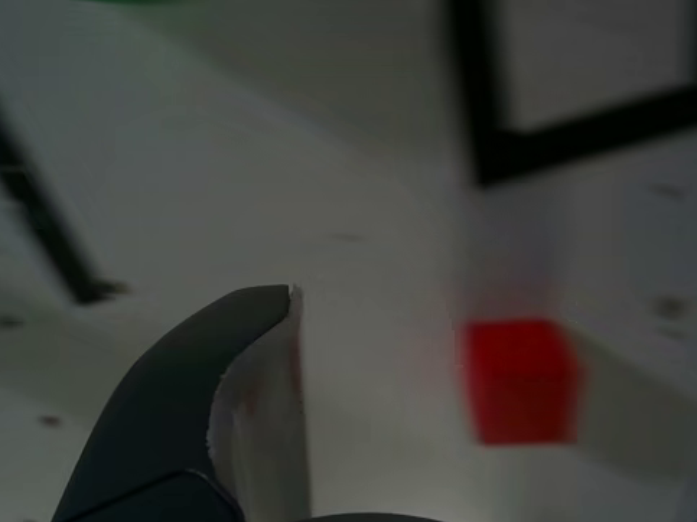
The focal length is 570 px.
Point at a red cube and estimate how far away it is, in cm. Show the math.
Location: (520, 379)
Edges: (464, 383), (580, 379)
Size in the image = sqrt((580 - 464)**2 + (383 - 379)**2) = 116 px
Physical size ~ 4.7 cm
Distance = focal length * physical size / size in the image = 570 * 4.7 / 116 = 23.1 cm
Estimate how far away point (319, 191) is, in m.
0.233
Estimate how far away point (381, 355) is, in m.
0.277
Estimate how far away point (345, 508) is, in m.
0.345
